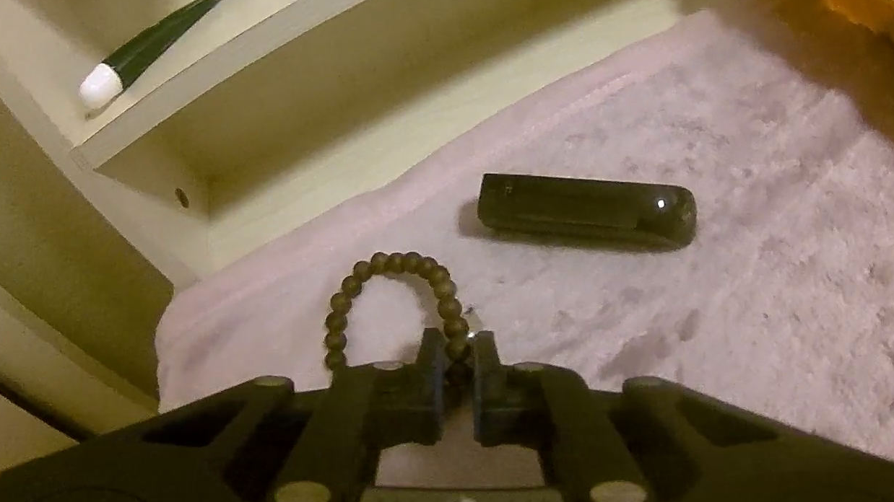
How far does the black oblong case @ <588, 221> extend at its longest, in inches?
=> 3.0 inches
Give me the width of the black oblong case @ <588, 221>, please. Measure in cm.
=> 2.3 centimeters
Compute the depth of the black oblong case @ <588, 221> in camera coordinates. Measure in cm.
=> 17.6 centimeters
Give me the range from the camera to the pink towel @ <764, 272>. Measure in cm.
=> 15.1 centimeters
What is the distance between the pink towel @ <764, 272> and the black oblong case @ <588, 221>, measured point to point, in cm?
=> 6.2 centimeters
